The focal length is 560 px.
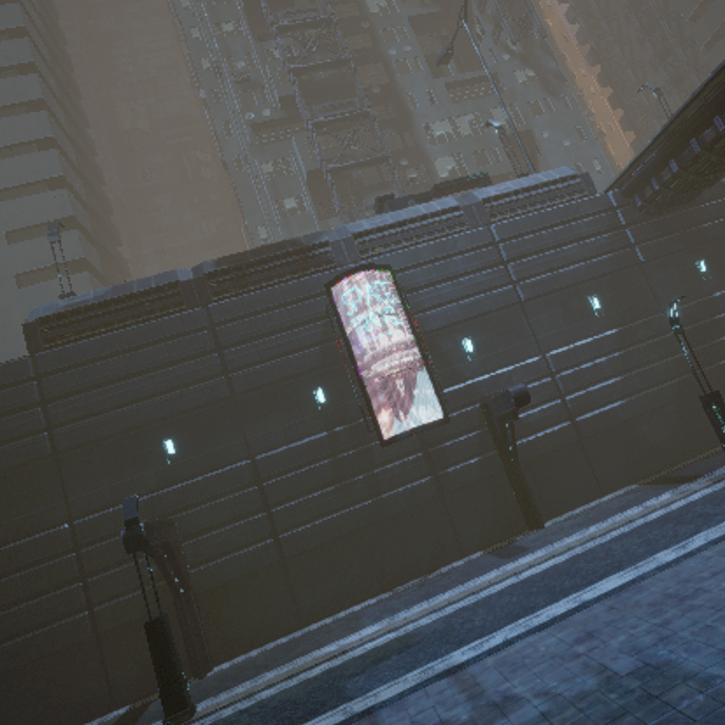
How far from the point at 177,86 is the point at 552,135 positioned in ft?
186

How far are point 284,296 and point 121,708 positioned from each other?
14308mm

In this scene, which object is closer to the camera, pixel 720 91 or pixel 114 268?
pixel 720 91

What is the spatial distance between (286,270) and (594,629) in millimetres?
16837

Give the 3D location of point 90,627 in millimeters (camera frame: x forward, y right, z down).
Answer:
(19116, -8474, 8315)

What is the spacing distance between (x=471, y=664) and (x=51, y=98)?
4566 centimetres

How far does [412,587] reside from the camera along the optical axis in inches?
748

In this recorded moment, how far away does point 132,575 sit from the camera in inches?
767

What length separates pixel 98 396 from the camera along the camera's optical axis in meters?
20.7

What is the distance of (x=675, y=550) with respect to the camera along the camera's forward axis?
12.0 meters

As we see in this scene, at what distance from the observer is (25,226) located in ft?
120

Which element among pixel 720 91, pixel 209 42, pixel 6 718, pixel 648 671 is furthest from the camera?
pixel 209 42

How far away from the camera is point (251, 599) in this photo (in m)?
19.7

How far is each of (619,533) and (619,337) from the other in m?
10.00

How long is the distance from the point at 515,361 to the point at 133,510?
14.5m

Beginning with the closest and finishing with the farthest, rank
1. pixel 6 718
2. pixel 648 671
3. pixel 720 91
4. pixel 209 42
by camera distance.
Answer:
1. pixel 648 671
2. pixel 720 91
3. pixel 6 718
4. pixel 209 42

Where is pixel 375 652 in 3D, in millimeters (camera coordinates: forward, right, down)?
(13725, 389, 6845)

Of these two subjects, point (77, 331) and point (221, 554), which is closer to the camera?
point (221, 554)

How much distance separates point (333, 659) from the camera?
578 inches

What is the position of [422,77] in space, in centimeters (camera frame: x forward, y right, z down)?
(4152, 474, -2184)

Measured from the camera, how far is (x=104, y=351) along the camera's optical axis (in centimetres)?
2104

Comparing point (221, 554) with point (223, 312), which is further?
point (223, 312)

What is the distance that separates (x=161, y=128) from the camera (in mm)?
75133
